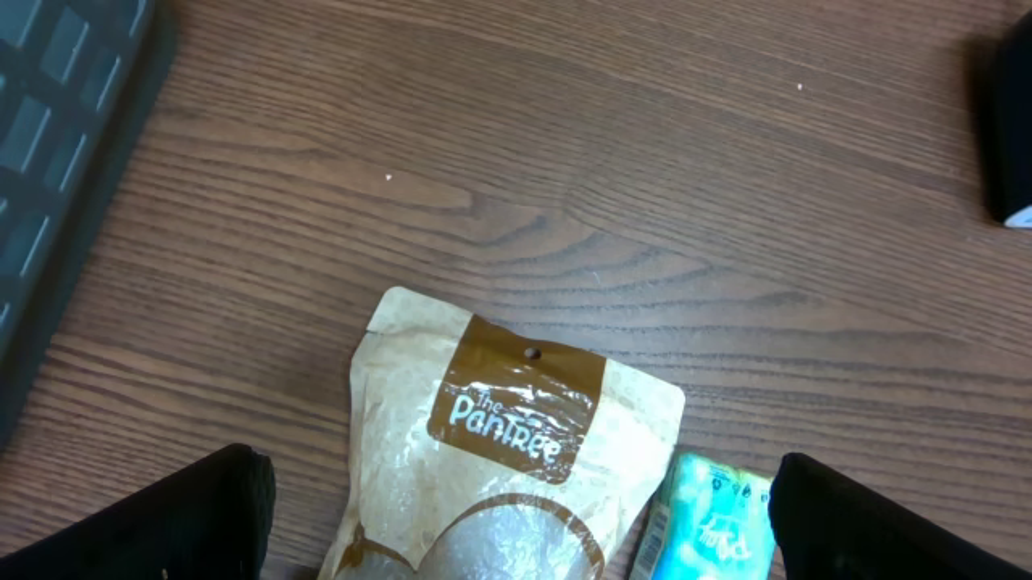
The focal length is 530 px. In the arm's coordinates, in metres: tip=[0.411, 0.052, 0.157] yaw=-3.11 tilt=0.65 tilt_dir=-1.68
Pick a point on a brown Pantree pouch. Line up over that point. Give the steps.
Brown Pantree pouch: pixel (513, 432)
Spot straight below the gripper: (483, 425)
Error right in the image ≈ 0.014 m
Error up in the image ≈ -0.002 m
Image right, in the arm's axes = (cos(yaw), sin(yaw)) = (cos(-3.11), sin(-3.11)) = (-1.000, -0.032)
Image up, in the arm's axes = (-sin(yaw), cos(yaw)) = (0.032, -1.000)
Move = error right * image right + error up * image up = 0.014 * (-1.000, -0.032) + (-0.002) * (0.032, -1.000) = (-0.014, 0.002) m
New position = tip + move = (0.411, 0.052) + (-0.014, 0.002) = (0.397, 0.054) m
Length of the move = sqrt((-0.014)^2 + 0.002^2) = 0.014 m
Already lined up (within 0.02 m)? 0.014 < 0.02, so yes
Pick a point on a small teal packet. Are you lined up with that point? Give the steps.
Small teal packet: pixel (707, 542)
Spot straight below the gripper: (483, 425)
Error right in the image ≈ 0.099 m
Error up in the image ≈ -0.050 m
Image right, in the arm's axes = (cos(yaw), sin(yaw)) = (cos(-3.11), sin(-3.11)) = (-1.000, -0.032)
Image up, in the arm's axes = (-sin(yaw), cos(yaw)) = (0.032, -1.000)
Move = error right * image right + error up * image up = 0.099 * (-1.000, -0.032) + (-0.050) * (0.032, -1.000) = (-0.101, 0.047) m
New position = tip + move = (0.411, 0.052) + (-0.101, 0.047) = (0.310, 0.099) m
Length of the move = sqrt((-0.101)^2 + 0.047^2) = 0.111 m
Lined up (within 0.02 m)? 0.111 >= 0.02, so no
